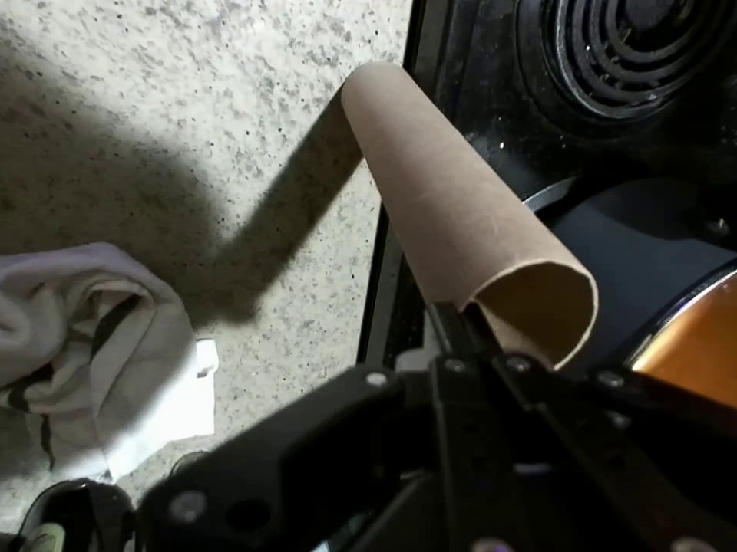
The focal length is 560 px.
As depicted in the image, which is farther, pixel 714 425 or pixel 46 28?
pixel 46 28

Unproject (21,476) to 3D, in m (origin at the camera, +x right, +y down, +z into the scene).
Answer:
(-0.298, 0.173, 0.474)

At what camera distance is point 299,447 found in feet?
0.32

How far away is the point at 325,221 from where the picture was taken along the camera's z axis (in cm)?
44.6

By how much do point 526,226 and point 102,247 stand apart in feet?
1.04

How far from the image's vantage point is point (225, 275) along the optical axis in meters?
0.44

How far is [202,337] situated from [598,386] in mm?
386

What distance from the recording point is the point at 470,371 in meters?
0.13

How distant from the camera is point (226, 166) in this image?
0.40 m

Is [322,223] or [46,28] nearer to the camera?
[46,28]

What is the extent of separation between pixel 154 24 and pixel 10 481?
396 millimetres

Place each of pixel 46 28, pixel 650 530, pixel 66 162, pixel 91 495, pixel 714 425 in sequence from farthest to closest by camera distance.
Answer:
pixel 91 495 → pixel 66 162 → pixel 46 28 → pixel 714 425 → pixel 650 530

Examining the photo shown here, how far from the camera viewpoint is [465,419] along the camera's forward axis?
10.0cm

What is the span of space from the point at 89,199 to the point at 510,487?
373 mm

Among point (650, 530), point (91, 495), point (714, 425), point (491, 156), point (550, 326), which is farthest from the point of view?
point (91, 495)

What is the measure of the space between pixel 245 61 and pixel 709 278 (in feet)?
1.04

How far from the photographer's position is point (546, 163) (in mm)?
439

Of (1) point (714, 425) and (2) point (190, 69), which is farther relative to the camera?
(2) point (190, 69)

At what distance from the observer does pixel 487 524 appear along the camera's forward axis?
0.242 feet

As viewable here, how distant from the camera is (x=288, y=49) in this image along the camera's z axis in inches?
14.81

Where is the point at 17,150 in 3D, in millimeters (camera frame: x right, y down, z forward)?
(-223, -80, 351)

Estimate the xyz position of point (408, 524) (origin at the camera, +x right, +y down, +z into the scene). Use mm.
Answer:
(6, 37, 85)
